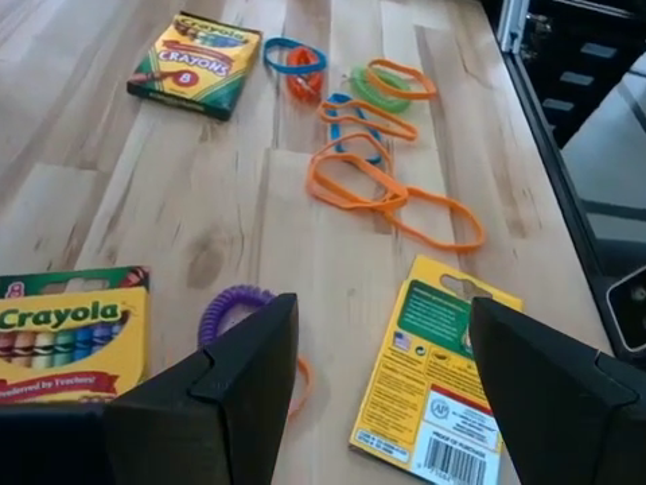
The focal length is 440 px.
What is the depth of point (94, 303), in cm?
20.8
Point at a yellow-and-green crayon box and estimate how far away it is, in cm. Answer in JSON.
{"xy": [55, 349], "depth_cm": 19.2}
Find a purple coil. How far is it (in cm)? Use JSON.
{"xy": [244, 295], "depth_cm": 23.0}
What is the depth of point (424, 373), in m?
0.223
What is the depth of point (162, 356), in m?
0.210
